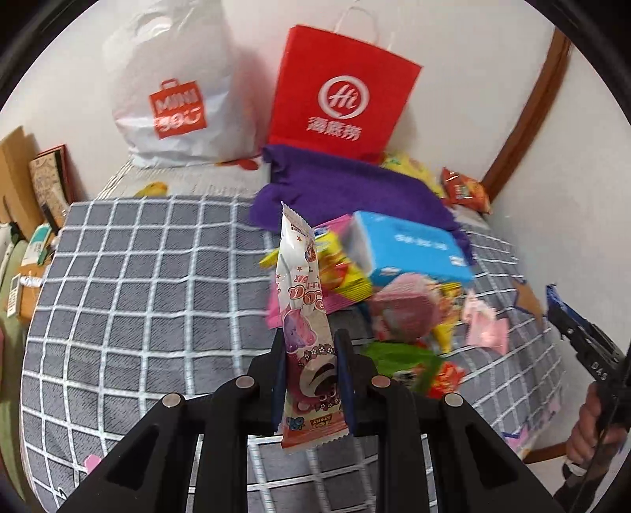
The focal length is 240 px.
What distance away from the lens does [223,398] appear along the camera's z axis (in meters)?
0.07

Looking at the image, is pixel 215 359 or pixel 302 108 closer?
pixel 215 359

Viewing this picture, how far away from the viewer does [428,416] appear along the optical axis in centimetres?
6.2

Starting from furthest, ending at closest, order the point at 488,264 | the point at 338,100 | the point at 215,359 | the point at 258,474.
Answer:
the point at 488,264 > the point at 338,100 > the point at 215,359 > the point at 258,474

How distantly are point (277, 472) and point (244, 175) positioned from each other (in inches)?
15.72

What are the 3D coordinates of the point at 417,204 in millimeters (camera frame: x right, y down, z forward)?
(215, -142, 443)

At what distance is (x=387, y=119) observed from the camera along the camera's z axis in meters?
0.37

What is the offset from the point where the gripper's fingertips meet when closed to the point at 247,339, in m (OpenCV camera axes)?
(-0.055, 0.022, 0.071)

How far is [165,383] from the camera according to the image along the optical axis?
154mm

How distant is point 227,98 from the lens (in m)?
0.28

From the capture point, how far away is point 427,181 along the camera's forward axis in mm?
496

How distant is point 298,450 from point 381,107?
0.48 meters

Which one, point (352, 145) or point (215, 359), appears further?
point (352, 145)

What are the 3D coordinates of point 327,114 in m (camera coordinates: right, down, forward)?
(0.029, -0.280, 0.359)

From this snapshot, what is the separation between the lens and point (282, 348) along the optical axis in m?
0.10

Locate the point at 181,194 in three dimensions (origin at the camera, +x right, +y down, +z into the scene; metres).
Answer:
(-0.188, -0.116, 0.302)

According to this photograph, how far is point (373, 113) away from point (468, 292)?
0.34 meters

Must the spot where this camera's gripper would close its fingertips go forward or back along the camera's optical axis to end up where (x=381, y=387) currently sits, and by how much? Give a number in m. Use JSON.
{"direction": "back", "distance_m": 0.059}

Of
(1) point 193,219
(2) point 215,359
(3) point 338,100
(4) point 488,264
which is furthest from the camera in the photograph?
(4) point 488,264

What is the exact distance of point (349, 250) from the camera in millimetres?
279

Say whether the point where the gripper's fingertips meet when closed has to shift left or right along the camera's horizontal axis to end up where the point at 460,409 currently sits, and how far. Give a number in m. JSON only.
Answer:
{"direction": "right", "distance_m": 0.047}

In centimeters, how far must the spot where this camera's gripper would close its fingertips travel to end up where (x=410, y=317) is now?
9.2

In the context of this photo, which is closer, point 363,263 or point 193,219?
point 363,263

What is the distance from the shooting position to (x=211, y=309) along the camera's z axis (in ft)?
0.69

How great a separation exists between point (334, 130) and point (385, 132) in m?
0.10

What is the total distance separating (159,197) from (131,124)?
0.17 meters

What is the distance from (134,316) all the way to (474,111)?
2.640 feet
